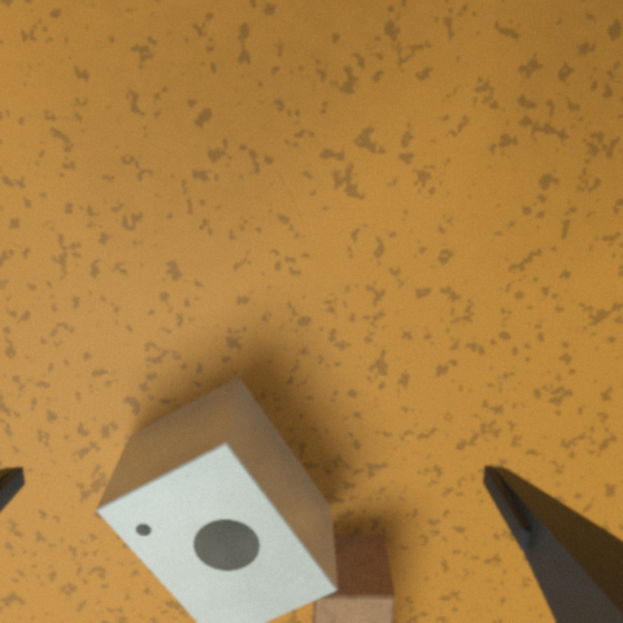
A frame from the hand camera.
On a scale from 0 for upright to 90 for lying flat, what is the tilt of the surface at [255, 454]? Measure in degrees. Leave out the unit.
0
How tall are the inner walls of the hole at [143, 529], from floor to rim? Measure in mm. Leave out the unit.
4
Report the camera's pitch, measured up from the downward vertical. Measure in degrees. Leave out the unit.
22
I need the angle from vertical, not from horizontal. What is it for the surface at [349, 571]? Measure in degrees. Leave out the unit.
0
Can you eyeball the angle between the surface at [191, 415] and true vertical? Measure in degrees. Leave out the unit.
0
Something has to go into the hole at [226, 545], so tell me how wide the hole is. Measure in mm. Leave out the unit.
19
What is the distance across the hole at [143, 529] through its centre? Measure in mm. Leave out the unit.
5
